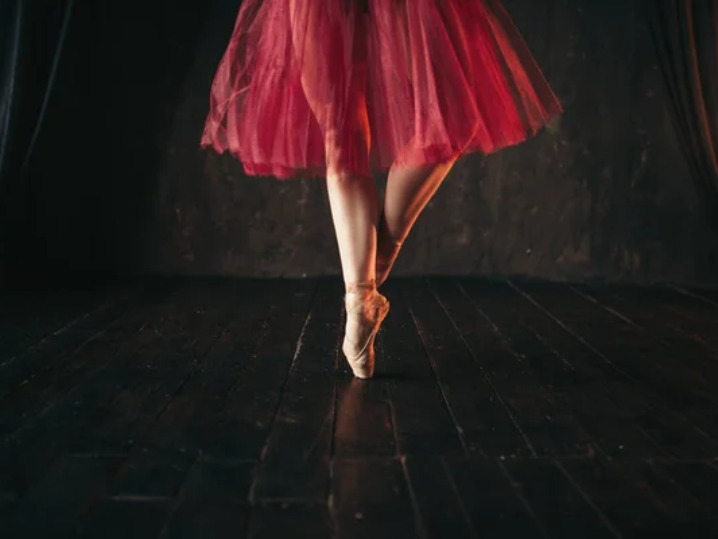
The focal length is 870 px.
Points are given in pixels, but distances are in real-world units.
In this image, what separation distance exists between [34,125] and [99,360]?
3.39ft

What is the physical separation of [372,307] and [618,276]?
168 cm

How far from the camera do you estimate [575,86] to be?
306cm

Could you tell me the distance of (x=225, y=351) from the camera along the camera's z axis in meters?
1.99

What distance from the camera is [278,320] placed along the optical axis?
2375 mm

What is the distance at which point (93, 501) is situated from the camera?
108 cm

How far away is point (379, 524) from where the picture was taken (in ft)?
3.36

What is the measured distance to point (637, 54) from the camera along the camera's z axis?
9.97 feet

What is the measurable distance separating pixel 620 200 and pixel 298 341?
1524 mm

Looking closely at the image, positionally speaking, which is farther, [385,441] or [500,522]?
[385,441]

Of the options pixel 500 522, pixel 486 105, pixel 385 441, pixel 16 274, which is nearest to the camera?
pixel 500 522

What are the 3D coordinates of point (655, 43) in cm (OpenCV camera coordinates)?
(94, -71, 273)

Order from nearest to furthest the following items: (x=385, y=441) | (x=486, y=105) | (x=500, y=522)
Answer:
(x=500, y=522) < (x=385, y=441) < (x=486, y=105)

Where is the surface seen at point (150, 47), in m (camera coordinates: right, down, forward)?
(-0.73, -0.77, 3.02)

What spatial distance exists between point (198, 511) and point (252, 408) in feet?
1.56

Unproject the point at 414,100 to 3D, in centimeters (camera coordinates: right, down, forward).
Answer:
(11, -33, 170)

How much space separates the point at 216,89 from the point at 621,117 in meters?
1.68

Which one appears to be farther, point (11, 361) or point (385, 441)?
point (11, 361)

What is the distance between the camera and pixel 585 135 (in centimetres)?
307

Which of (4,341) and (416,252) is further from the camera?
(416,252)

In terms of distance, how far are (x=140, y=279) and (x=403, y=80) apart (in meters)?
1.64

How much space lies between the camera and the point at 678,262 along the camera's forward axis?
10.2 feet

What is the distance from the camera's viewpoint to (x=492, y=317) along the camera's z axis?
243cm
